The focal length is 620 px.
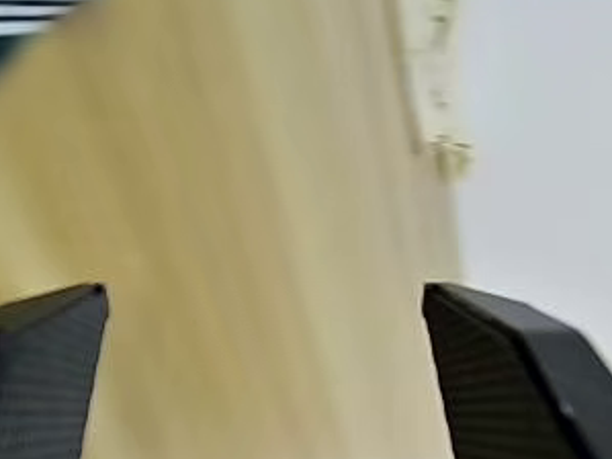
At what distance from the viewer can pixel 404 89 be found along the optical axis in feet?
1.998

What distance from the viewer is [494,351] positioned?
0.078 meters

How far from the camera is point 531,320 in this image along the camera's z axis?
0.079 m

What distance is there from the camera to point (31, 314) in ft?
0.247

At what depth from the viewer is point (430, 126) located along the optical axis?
680 millimetres

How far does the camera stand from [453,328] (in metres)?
0.091

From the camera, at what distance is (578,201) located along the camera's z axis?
710mm

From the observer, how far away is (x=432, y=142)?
0.691 metres
